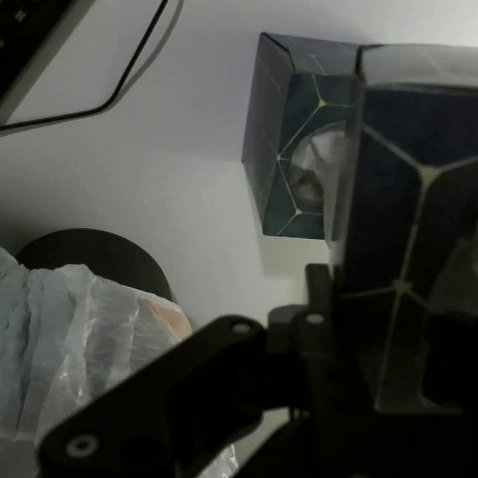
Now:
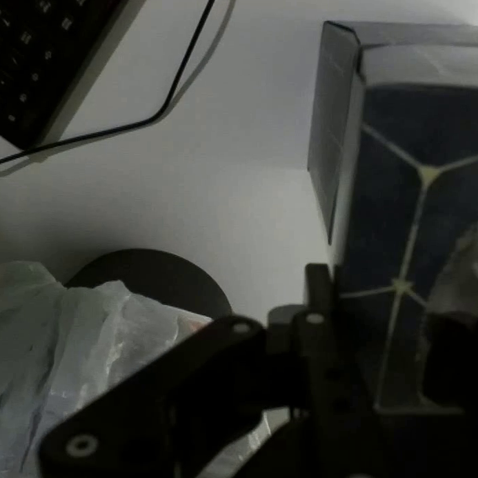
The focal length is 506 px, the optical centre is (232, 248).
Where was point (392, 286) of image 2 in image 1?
moved
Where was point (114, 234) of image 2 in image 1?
[57, 214]
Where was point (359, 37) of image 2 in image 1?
[293, 60]
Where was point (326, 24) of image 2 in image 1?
[262, 35]
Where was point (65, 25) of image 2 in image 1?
[19, 17]
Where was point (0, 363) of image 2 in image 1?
out of view
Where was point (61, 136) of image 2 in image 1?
[8, 119]
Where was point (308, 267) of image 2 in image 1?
on the gripper
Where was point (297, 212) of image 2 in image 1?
[231, 198]
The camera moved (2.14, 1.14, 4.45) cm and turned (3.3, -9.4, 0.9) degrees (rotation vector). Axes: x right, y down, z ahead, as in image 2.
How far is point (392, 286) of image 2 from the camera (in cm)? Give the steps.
Match in image 1: it moved, so can't triangulate
Estimated depth ≈ 13.1 cm
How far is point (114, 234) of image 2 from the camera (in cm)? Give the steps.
Match in image 1: (57, 214)
Lens distortion: small
Without the rotation = (57, 214) rotated by (-3.3, 9.4, -0.9) degrees = (146, 246)
Shift in x = 146 − 114 = 32 px
Pixels from centre = 146 − 232 = -86 px
Depth = (focal length × move right − pixels from centre × move ahead) / shift = (506 × 2.14 − (-86) × 4.45) / 32 = (1082.84 − (-382.7)) / 32 = 1465.54 / 32 = 45.8 cm
